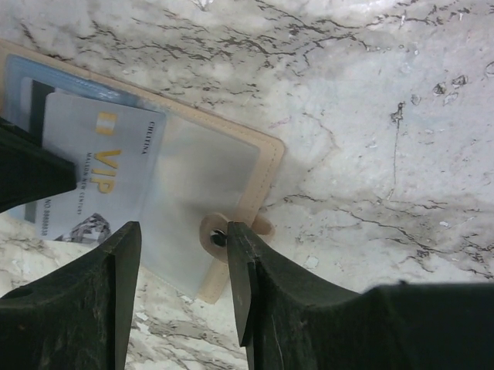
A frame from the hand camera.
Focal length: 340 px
Question: What distance lies between the silvery credit card @ column 100, row 134 and the tips of the gripper in inches? Just the number.
Answer: 2.5

